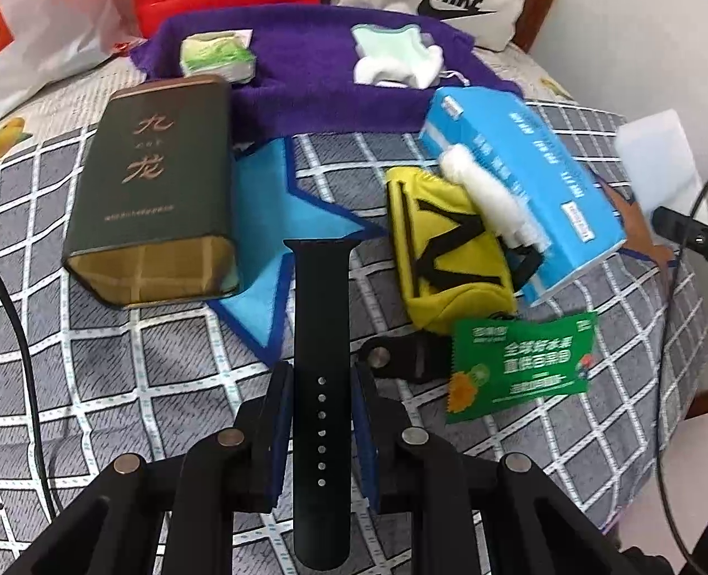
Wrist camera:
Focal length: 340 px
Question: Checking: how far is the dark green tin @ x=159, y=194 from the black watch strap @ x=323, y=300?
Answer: Roughly 3.2 inches

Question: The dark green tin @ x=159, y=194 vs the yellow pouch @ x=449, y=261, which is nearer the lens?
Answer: The dark green tin

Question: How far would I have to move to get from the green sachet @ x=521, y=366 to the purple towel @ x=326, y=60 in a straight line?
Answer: Roughly 12.1 inches

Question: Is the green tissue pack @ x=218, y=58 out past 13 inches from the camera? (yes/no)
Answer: No

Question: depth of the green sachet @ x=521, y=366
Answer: Roughly 6.8 inches

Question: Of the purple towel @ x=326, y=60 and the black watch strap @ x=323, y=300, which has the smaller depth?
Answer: The black watch strap

